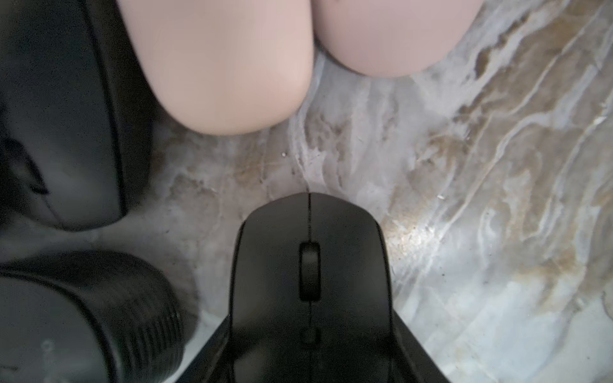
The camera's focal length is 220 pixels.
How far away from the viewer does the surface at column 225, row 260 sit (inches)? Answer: ~3.7 in
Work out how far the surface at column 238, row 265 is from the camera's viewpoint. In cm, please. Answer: ~7.3 cm
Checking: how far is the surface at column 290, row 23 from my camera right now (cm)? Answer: ~6.4 cm
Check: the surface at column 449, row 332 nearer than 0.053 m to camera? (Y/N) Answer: N
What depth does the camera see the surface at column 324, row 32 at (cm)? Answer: ~7.0 cm
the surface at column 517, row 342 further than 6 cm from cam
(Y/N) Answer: Y
